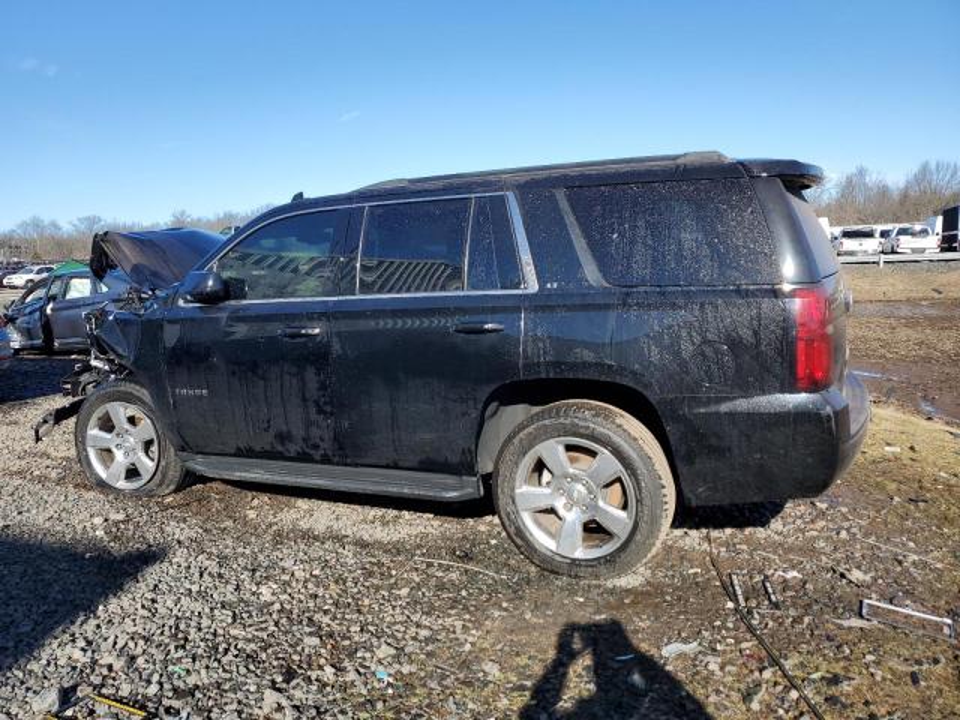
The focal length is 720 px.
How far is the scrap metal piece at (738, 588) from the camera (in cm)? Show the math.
Opposite edges: (731, 573), (744, 607)
Actual size: about 16.9 cm
Size in pixels = sqrt((744 - 731)^2 + (607 - 573)^2) = 36 px
Distance from the camera = focal length * actual size / size in pixels = 720 * 16.9 / 36 = 338.0 cm
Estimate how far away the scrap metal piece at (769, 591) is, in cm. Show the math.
Opposite edges: (762, 574), (775, 607)
Actual size: about 16.7 cm
Size in pixels = sqrt((775 - 762)^2 + (607 - 574)^2) = 35 px
Distance from the camera = focal length * actual size / size in pixels = 720 * 16.7 / 35 = 343.5 cm
